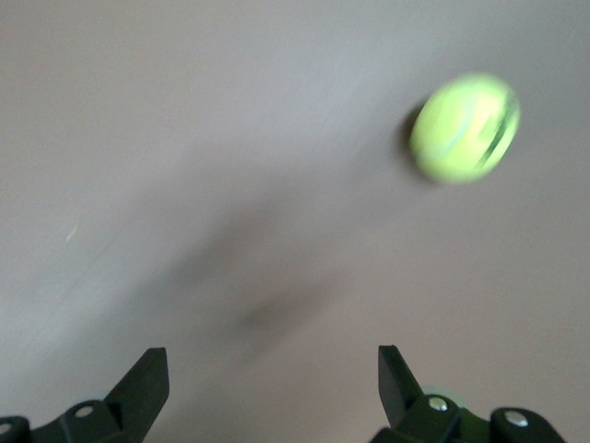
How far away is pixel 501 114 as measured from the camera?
23.8 cm

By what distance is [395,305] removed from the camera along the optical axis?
32.4cm

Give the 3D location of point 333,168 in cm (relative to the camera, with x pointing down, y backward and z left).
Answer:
(-4.5, -29.8, -3.0)

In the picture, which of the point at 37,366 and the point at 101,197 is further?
the point at 37,366

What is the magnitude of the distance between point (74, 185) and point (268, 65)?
187 mm

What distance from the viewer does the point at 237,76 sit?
282 millimetres

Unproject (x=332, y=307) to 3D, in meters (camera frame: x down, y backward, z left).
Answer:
(0.076, -0.322, -0.032)

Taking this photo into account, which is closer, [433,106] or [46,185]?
[433,106]

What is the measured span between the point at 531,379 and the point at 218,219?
1.101ft

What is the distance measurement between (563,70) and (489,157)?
0.425 feet

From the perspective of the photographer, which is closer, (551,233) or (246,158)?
(246,158)

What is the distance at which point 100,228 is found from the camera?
0.982ft

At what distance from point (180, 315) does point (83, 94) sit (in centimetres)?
19.8

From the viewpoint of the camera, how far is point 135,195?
11.63 inches

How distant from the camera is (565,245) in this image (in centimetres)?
32.0

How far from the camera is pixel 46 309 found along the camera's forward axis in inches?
12.22

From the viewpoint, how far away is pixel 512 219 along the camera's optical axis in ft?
1.03
